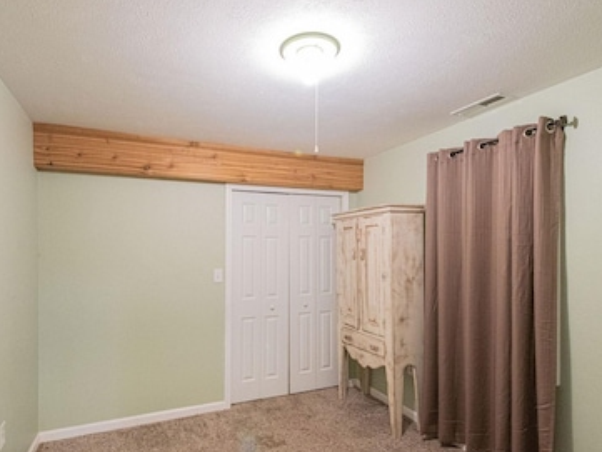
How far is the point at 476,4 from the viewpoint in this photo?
5.05 feet

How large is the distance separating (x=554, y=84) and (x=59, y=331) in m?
3.60

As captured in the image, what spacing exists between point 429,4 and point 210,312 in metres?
2.63

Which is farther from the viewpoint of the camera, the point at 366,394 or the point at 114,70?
the point at 366,394

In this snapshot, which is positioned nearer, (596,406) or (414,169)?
(596,406)

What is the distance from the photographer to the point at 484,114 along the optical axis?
2609 millimetres

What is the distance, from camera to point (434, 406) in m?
2.65

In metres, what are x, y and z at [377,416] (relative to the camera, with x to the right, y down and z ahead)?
(0.63, 1.62, 2.96)

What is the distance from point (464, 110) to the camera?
2577mm

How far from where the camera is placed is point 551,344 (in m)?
1.95

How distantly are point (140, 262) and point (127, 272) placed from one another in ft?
0.43

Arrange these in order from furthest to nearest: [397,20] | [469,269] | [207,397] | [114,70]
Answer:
[207,397] > [469,269] > [114,70] > [397,20]

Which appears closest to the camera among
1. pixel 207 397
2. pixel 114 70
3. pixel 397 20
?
pixel 397 20

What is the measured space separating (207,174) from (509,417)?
275 cm

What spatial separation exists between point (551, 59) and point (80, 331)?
338 centimetres

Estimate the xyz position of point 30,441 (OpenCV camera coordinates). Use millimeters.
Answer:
(-1851, 1475, 2248)

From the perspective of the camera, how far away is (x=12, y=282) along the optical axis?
203 centimetres

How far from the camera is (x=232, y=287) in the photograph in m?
3.28

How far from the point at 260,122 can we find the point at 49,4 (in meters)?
1.44

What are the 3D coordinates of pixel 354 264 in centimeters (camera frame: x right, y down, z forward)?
(43, 35, 313)

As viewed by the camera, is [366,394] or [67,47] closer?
[67,47]

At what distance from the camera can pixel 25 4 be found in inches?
56.7

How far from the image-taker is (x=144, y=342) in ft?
9.41
